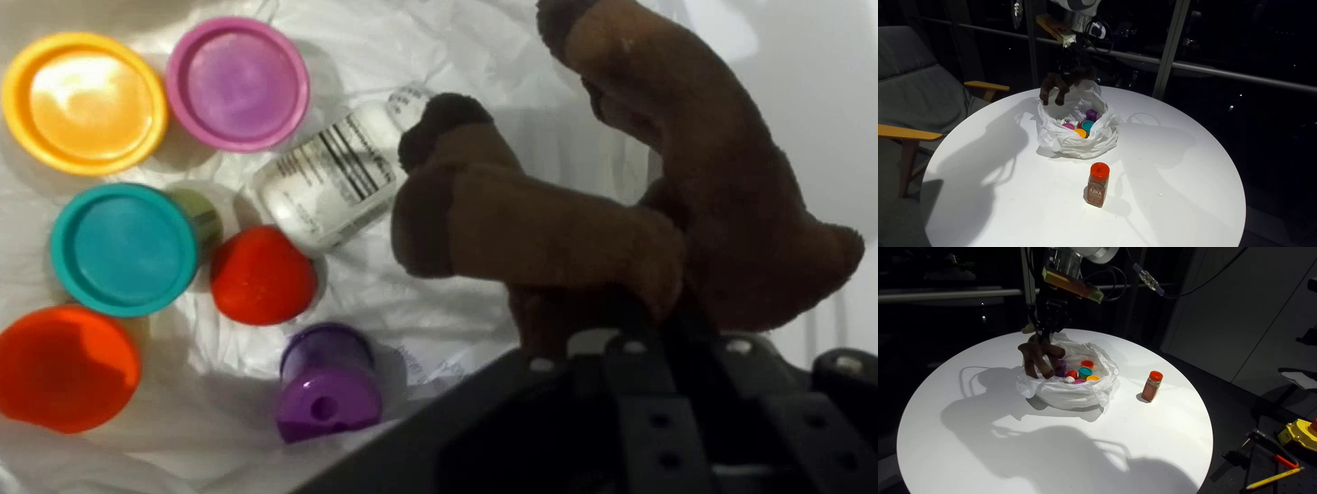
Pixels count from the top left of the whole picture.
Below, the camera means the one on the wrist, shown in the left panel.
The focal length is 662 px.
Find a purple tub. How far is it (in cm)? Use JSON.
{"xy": [330, 390], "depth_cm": 29.4}
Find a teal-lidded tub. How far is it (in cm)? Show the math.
Pixel: (124, 250)
Opposite edges: (123, 183), (123, 318)
Apparent size = 318 - 183 = 135 px
Real size ≈ 5.0 cm
Distance = focal length · real size / apparent size = 662 · 5.0 / 135 = 24.5 cm
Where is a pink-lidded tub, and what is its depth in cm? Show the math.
Pixel: (238, 86)
Opposite edges: (237, 17), (237, 153)
Apparent size = 153 - 17 = 136 px
Real size ≈ 5.1 cm
Distance = focal length · real size / apparent size = 662 · 5.1 / 136 = 24.8 cm
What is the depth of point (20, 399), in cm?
25.0
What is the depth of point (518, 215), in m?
0.142
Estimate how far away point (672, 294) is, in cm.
15.0
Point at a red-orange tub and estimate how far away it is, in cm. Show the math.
Pixel: (62, 369)
Opposite edges: (45, 428), (79, 306)
Apparent size = √((79 - 45)² + (428 - 306)²) = 127 px
Real size ≈ 4.8 cm
Distance = focal length · real size / apparent size = 662 · 4.8 / 127 = 25.0 cm
